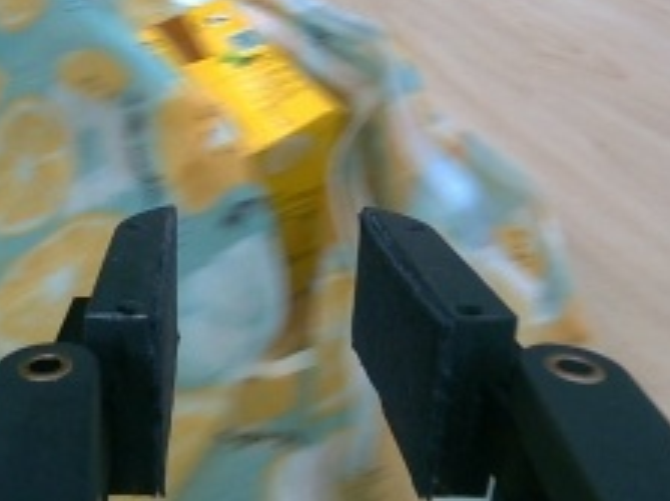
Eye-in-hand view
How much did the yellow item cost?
Can't tell from the photo.
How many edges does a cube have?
A cube has twelve edges.
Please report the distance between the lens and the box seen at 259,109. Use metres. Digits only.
0.182
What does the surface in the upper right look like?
It is a pale, light brown surface that looks like wood.
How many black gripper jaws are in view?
There are two black gripper jaws in view.
